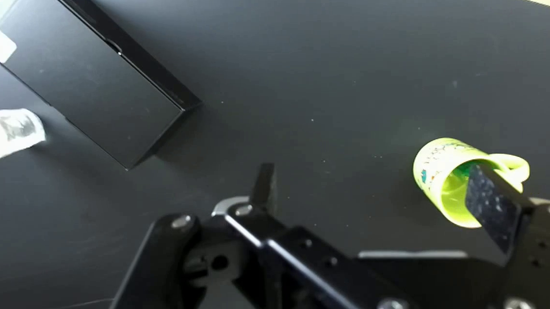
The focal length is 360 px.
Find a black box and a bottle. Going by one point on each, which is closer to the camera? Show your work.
Black box: pixel (67, 50), depth ≈ 37.7 cm
Bottle: pixel (20, 130), depth ≈ 44.1 cm
Comparison: 37.7 < 44.1
Closer to the camera: black box
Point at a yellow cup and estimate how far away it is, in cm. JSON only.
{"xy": [446, 153], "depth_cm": 42.4}
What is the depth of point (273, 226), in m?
0.106
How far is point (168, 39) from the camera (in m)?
0.451
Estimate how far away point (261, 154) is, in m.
0.486
